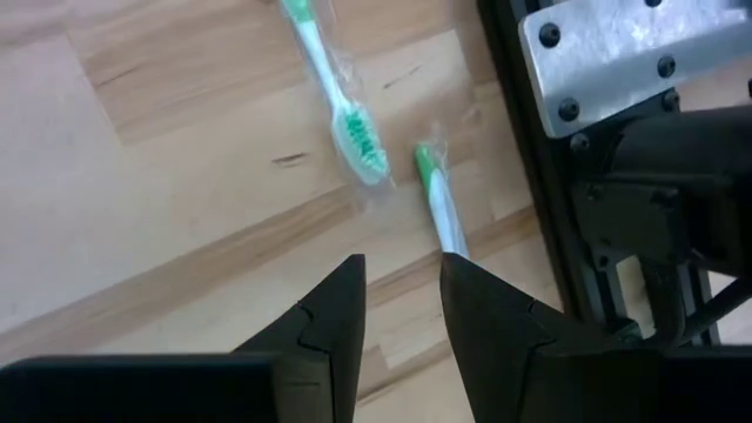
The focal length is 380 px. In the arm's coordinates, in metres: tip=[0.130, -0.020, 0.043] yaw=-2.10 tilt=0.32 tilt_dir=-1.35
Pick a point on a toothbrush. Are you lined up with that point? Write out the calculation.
Toothbrush: pixel (354, 128)
Spot straight below the gripper: (366, 232)
Gap right in the image ≈ -0.006 m
Gap up in the image ≈ 0.044 m
Image right, in the arm's axes = (cos(yaw), sin(yaw)) = (cos(-2.10), sin(-2.10)) = (-0.505, -0.863)
Image up, in the arm's axes = (-sin(yaw), cos(yaw)) = (0.863, -0.505)
Move = gap right * image right + gap up * image up = -0.006 * (-0.505, -0.863) + 0.044 * (0.863, -0.505) = (0.041, -0.017) m
Goal = tip + move = (0.130, -0.020) + (0.041, -0.017) = (0.171, -0.037) m
Distance to move = sqrt(0.041^2 + (-0.017)^2) = 0.044 m
Lined up (within 0.02 m)? 0.044 >= 0.02, so no
